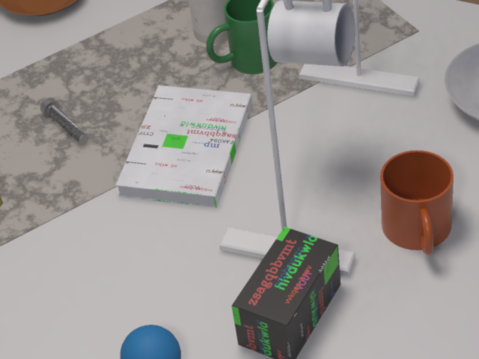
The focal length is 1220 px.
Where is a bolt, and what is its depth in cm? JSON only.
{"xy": [63, 120], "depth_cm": 162.7}
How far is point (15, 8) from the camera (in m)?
1.824
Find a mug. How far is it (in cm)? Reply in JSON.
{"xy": [242, 36], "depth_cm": 163.5}
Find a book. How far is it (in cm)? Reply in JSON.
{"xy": [185, 146], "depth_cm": 156.4}
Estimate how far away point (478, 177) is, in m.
1.506
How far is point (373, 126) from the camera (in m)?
1.587
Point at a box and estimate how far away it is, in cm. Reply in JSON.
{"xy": [287, 295], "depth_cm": 131.5}
